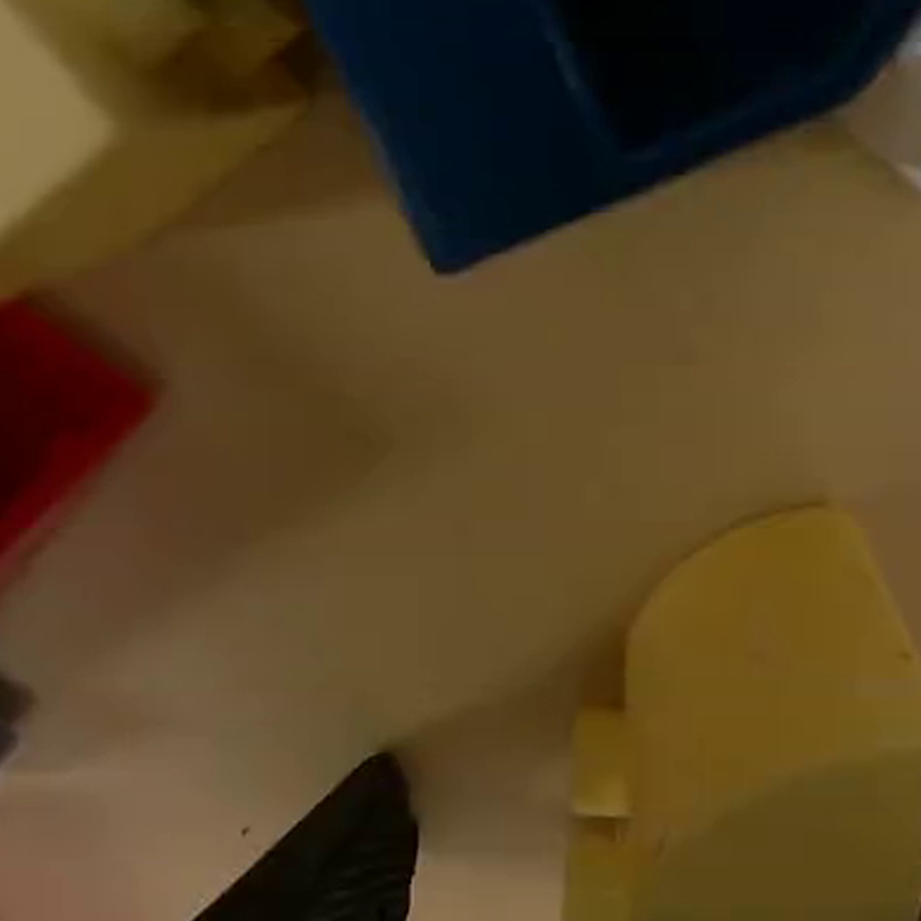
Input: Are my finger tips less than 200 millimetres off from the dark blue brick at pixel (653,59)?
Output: yes
